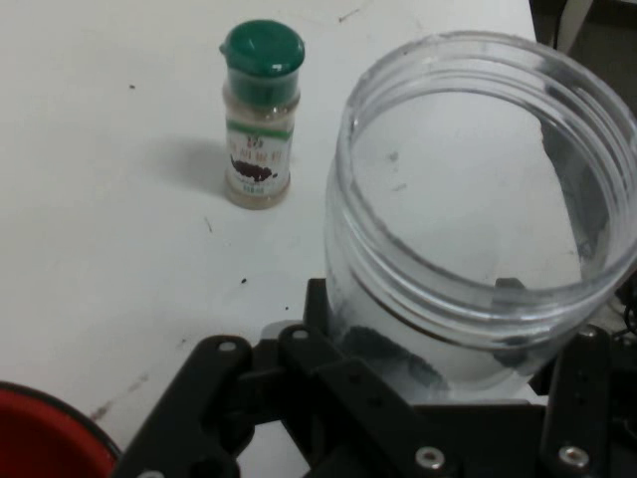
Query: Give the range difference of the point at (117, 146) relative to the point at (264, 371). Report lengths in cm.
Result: approx. 22.5 centimeters
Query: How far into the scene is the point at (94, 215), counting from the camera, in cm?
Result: approx. 33.5 centimeters
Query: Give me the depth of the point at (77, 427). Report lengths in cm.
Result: approx. 21.2 centimeters
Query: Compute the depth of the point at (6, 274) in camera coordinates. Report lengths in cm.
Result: approx. 31.1 centimeters
